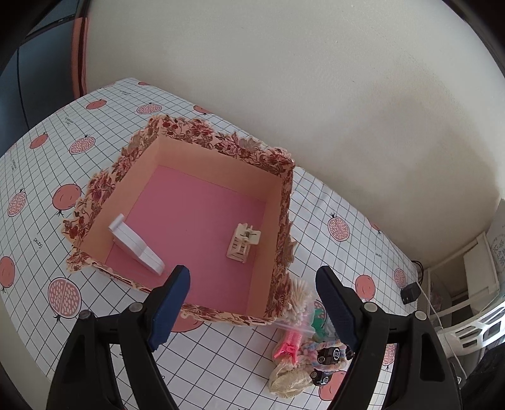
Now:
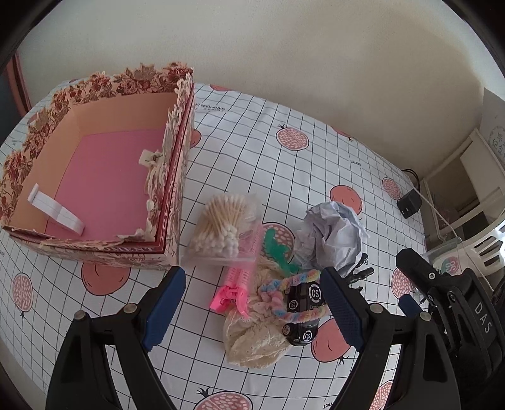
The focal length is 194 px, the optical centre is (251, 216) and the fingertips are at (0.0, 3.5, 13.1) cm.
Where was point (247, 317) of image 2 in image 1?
[293, 364]
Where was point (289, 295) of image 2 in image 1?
[319, 352]
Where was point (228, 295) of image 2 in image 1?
[288, 350]
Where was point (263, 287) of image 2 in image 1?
[306, 346]
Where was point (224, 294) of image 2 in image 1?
[285, 349]
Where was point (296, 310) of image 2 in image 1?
[323, 363]
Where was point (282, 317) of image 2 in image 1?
[316, 366]
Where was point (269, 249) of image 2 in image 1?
[313, 321]
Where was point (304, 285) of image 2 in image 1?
[332, 348]
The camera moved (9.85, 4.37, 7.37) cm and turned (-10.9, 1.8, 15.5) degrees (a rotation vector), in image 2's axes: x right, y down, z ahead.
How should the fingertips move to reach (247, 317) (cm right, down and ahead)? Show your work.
Match in image 1: (293, 364)
Lens distortion: too large to triangulate
Estimated depth ≈ 15.4 cm
Right of the camera ≈ -0.3 cm
Down from the camera ≈ 8.8 cm
From the fingertips = (right, down, depth) − fingertips = (-0.3, 8.8, 15.4) − (0.0, 3.5, 13.1) = (-0.3, 5.3, 2.3) cm
Would the fingertips close on that exact spot? no
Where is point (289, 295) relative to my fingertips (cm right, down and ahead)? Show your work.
Match in image 1: (319, 352)
Lens distortion: too large to triangulate
Estimated depth ≈ 18.3 cm
Right of the camera ≈ 3.8 cm
Down from the camera ≈ 7.9 cm
From the fingertips = (right, down, depth) − fingertips = (3.8, 7.9, 18.3) − (0.0, 3.5, 13.1) = (3.8, 4.4, 5.2) cm
Would the fingertips close on that exact spot? no
